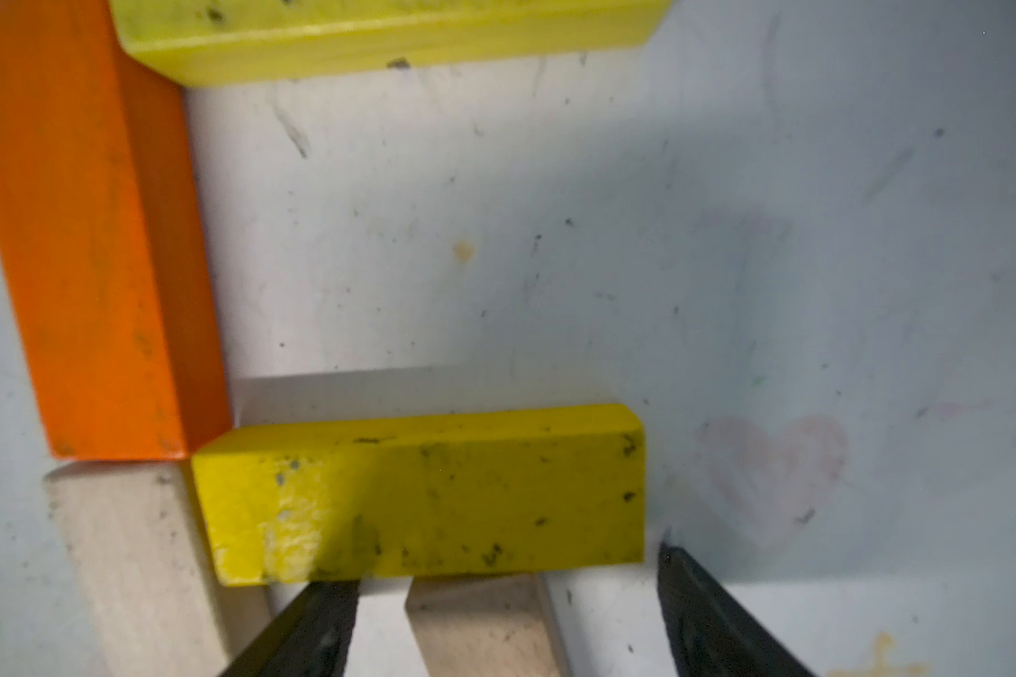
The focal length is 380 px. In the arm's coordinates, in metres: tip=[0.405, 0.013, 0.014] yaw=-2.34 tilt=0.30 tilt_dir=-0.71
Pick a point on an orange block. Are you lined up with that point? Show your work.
Orange block: pixel (73, 118)
Where the gripper would land: (500, 568)
Gap right in the picture ≈ -0.071 m
Gap up in the picture ≈ 0.091 m
Picture right, in the arm's axes = (cos(yaw), sin(yaw)) = (cos(-2.34), sin(-2.34)) = (-0.696, -0.718)
Picture up, in the arm's axes = (-sin(yaw), cos(yaw)) = (0.718, -0.696)
Move = gap right × picture right + gap up × picture up = -0.071 × (-0.696, -0.718) + 0.091 × (0.718, -0.696) = (0.115, -0.012) m
New position = tip + move = (0.405, 0.013) + (0.115, -0.012) = (0.520, 0.001) m
Distance to move = √(0.115² + (-0.012)²) = 0.116 m
Lined up (within 0.02 m)? 0.116 ≥ 0.02, so no
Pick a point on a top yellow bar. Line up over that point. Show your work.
Top yellow bar: pixel (205, 43)
Where the gripper would land: (500, 568)
Gap right in the picture ≈ -0.048 m
Gap up in the picture ≈ 0.101 m
Picture right, in the arm's axes = (cos(yaw), sin(yaw)) = (cos(-2.34), sin(-2.34)) = (-0.696, -0.718)
Picture up, in the arm's axes = (-sin(yaw), cos(yaw)) = (0.718, -0.696)
Move = gap right × picture right + gap up × picture up = -0.048 × (-0.696, -0.718) + 0.101 × (0.718, -0.696) = (0.106, -0.036) m
New position = tip + move = (0.405, 0.013) + (0.106, -0.036) = (0.511, -0.023) m
Distance to move = √(0.106² + (-0.036)²) = 0.112 m
Lined up before the move (within 0.02 m)? 0.112 ≥ 0.02, so no
